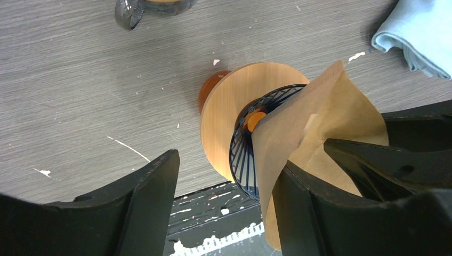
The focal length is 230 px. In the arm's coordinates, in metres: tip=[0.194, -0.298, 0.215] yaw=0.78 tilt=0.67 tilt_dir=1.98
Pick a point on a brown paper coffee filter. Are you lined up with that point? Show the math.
Brown paper coffee filter: at (330, 111)
Spot straight below the gripper: (205, 133)
Error right in the image ≈ 0.066 m
Error up in the image ≈ 0.029 m
Image right, in the arm's axes = (cos(yaw), sin(yaw)) = (cos(0.78), sin(0.78)) = (0.711, 0.703)
Image up, in the arm's axes = (-sin(yaw), cos(yaw)) = (-0.703, 0.711)
Move = error right · image right + error up · image up = 0.066 · (0.711, 0.703) + 0.029 · (-0.703, 0.711) = (0.027, 0.067) m
Goal = tip + move = (0.194, -0.298) + (0.027, 0.067) = (0.221, -0.231) m
Distance to move = √(0.027² + 0.067²) = 0.072 m
Lined up (within 0.02 m)? 0.072 ≥ 0.02, so no
